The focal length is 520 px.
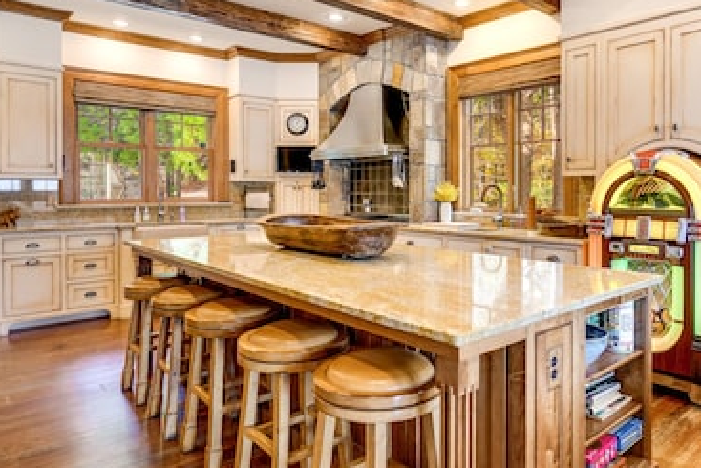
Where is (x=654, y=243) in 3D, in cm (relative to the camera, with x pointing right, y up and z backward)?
(179, -6, -288)

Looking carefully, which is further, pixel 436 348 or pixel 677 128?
pixel 677 128

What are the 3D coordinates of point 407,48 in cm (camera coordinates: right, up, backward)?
(61, 188, -521)

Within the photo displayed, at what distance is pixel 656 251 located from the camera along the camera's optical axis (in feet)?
9.42

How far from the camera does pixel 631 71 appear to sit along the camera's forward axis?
3273mm

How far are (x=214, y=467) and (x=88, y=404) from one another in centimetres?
128

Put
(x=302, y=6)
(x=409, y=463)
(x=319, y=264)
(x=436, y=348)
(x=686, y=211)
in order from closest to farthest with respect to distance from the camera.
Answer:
(x=436, y=348)
(x=409, y=463)
(x=319, y=264)
(x=686, y=211)
(x=302, y=6)

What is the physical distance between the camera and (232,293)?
9.33 feet

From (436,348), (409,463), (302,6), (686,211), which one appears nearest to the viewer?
(436,348)

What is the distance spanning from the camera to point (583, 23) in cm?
357

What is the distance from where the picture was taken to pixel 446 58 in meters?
5.03

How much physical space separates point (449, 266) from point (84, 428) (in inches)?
81.7

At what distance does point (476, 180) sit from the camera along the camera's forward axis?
196 inches

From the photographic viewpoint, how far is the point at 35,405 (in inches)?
128

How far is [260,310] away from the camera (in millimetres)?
2380

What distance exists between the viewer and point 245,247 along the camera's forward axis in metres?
2.95

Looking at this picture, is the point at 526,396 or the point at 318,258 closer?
the point at 526,396

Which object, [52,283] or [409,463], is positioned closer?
[409,463]

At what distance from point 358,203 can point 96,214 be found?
2.76 meters

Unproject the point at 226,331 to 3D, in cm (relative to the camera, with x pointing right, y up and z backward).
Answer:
(-49, -40, -229)

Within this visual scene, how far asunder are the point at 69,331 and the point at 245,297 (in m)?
2.97

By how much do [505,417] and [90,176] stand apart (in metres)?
5.52

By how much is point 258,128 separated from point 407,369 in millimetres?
5374
